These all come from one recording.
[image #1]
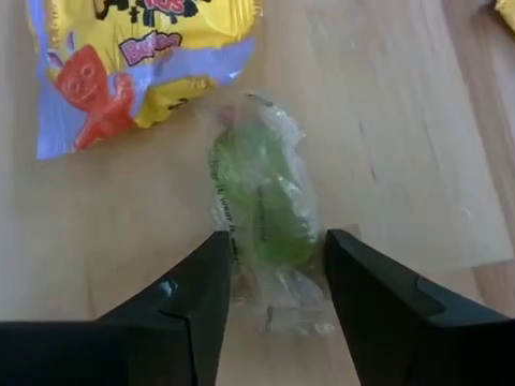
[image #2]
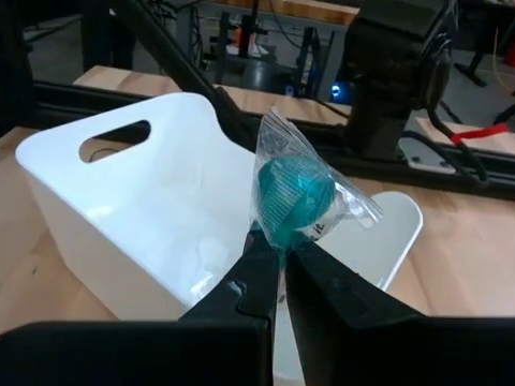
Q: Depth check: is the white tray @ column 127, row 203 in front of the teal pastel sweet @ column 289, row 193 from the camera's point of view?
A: No.
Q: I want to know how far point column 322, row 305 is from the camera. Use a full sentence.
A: Point column 322, row 305 is at a depth of 2.8 inches.
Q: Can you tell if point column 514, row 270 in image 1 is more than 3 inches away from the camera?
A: Yes.
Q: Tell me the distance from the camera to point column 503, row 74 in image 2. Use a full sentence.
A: From the lens, point column 503, row 74 in image 2 is about 146.3 inches away.
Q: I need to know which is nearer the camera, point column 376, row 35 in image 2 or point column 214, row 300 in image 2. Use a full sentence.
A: Looking at point column 376, row 35 in image 2 and point column 214, row 300 in image 2, what sits nearer the lens is point column 214, row 300 in image 2.
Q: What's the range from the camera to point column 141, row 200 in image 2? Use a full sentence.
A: The camera is separated from point column 141, row 200 in image 2 by 10.5 inches.
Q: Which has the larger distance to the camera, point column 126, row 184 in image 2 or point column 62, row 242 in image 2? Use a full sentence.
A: Comparing how far point column 126, row 184 in image 2 and point column 62, row 242 in image 2 are from the camera, the farther is point column 126, row 184 in image 2.
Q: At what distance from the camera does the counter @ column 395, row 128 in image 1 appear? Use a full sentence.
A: As far as I can tell, the counter @ column 395, row 128 in image 1 is 4.2 inches from the camera.
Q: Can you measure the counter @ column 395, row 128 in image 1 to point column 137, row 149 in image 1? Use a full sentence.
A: distance from the counter @ column 395, row 128 in image 1 to point column 137, row 149 in image 1 is roughly 3.2 inches
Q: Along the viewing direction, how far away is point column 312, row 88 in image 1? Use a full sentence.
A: Point column 312, row 88 in image 1 sits 4.3 inches from the camera.
